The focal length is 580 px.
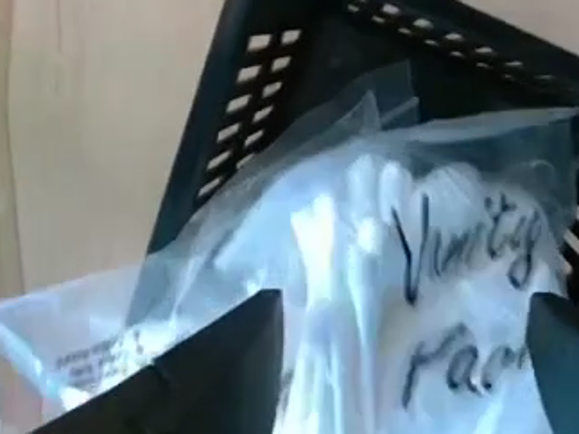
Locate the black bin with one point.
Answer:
(244, 94)

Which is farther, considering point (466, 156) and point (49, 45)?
point (49, 45)

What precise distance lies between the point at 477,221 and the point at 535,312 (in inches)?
1.46

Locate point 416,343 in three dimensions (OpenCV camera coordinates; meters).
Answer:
(0.028, 0.028, 0.127)

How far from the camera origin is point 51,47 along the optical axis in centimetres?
17.3

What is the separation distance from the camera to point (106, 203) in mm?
189

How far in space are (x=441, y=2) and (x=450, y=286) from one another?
0.201 feet

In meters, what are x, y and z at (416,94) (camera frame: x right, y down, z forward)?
(0.037, -0.036, 0.166)

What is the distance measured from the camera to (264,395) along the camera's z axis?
0.090m

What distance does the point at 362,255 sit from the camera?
12.1 centimetres

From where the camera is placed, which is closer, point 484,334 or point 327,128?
point 484,334

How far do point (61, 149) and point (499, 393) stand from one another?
0.143 meters

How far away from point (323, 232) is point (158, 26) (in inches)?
3.29

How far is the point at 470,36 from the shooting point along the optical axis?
0.397 ft

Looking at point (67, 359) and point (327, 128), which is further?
point (327, 128)

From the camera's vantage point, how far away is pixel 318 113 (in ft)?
0.555

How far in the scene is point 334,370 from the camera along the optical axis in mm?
122

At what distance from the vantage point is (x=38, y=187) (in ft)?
0.621
